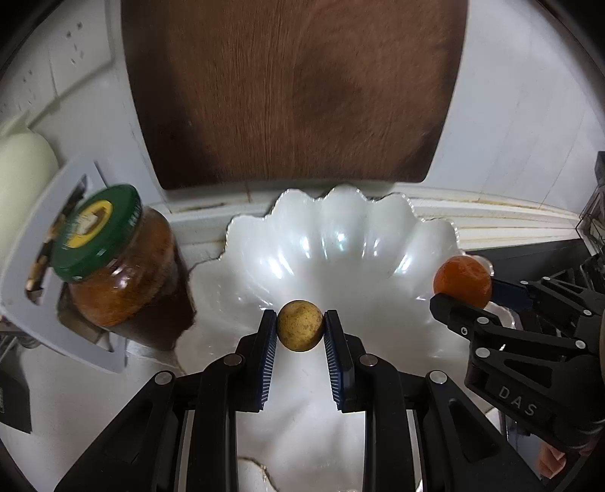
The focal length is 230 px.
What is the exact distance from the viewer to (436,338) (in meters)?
0.20

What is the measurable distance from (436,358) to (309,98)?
0.26 m

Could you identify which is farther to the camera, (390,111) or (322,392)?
(322,392)

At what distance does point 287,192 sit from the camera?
0.23 meters

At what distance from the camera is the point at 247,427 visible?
145 millimetres

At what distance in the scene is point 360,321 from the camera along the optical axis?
0.706ft

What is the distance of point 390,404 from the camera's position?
51 mm

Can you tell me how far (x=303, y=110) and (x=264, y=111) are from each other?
0.03m

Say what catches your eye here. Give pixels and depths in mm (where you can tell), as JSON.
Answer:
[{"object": "small round yellow-brown fruit", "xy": [301, 330], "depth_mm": 109}, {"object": "pale counter", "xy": [57, 382]}, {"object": "dark wooden cutting board", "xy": [295, 91], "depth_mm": 139}, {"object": "scalloped white bowl", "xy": [340, 242], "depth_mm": 254}, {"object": "pale rack", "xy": [49, 212]}]

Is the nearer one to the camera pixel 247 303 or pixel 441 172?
pixel 247 303

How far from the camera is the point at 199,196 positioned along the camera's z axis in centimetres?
24.6

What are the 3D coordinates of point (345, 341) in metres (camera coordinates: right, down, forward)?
(0.018, 0.034, 0.088)

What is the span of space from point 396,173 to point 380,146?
3.5cm

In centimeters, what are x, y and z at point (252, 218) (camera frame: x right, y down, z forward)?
(-4.4, -3.5, 21.1)

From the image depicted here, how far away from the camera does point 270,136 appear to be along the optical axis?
0.552 feet

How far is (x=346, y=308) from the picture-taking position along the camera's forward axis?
8.82 inches

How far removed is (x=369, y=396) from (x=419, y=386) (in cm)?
1.9

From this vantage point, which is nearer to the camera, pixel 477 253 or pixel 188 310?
pixel 188 310
